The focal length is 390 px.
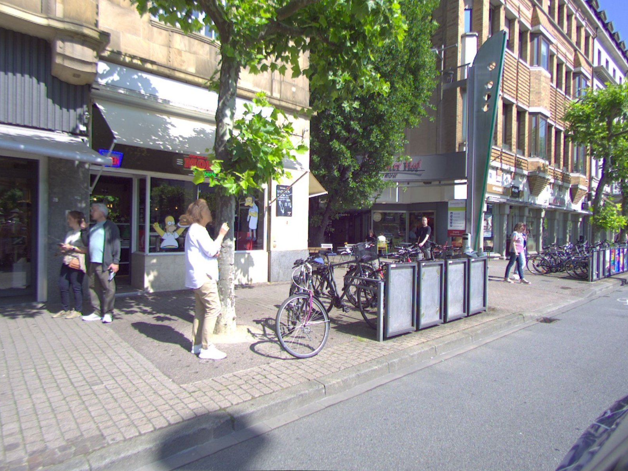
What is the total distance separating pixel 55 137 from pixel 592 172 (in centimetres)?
3340

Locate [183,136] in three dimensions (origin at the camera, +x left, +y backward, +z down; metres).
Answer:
(2.45, -7.14, -1.77)

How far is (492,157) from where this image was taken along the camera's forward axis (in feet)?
57.9

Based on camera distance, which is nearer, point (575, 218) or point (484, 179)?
point (484, 179)

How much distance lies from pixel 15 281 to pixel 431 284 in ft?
26.6

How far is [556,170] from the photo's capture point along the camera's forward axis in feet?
77.5

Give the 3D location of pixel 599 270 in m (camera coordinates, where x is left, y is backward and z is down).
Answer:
(-8.50, -12.15, 1.01)

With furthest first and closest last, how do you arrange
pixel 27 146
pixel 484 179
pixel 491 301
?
pixel 484 179 > pixel 491 301 > pixel 27 146

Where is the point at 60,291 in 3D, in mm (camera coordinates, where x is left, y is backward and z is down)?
(3735, -5542, 792)

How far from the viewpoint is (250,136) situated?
457 centimetres

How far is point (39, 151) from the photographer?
457 centimetres

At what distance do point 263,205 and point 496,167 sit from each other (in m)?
13.0

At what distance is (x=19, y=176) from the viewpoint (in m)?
6.59

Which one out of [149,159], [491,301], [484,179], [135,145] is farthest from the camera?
[484,179]

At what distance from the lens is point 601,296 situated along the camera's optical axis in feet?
33.6

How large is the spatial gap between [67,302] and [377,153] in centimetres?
995

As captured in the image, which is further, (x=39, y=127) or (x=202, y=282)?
(x=39, y=127)

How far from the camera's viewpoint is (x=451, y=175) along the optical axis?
16.6 metres

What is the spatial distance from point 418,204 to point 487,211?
10.2 feet

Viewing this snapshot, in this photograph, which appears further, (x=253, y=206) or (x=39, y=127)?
(x=253, y=206)

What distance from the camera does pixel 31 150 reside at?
14.9 feet

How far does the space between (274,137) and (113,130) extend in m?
2.76

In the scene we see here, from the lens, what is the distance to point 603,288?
1092 cm
